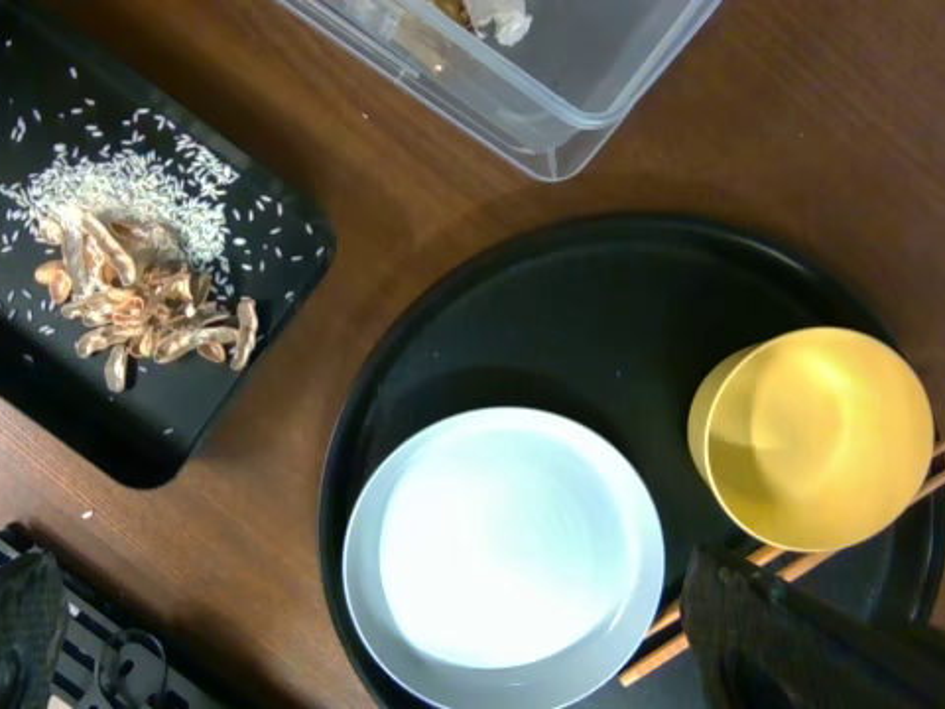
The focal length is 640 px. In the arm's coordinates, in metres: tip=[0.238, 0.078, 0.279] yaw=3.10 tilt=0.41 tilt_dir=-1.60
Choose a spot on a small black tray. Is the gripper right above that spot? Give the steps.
Small black tray: at (581, 325)
Spot straight below the gripper: (382, 390)
Offset right in the picture ~ 0.118 m
Offset up in the picture ~ 0.040 m
Picture right, in the arm's axes = (cos(yaw), sin(yaw)) = (cos(3.10), sin(3.10)) = (-0.999, 0.042)
Picture up, in the arm's axes = (-sin(yaw), cos(yaw)) = (-0.042, -0.999)
Move = offset right * picture right + offset up * picture up = 0.118 * (-0.999, 0.042) + 0.040 * (-0.042, -0.999) = (-0.120, -0.035) m
New position = tip + move = (0.238, 0.078) + (-0.120, -0.035) = (0.118, 0.043) m
Length of the move = sqrt((-0.120)**2 + (-0.035)**2) = 0.125 m
Lined up (within 0.02 m)? 0.125 >= 0.02, so no
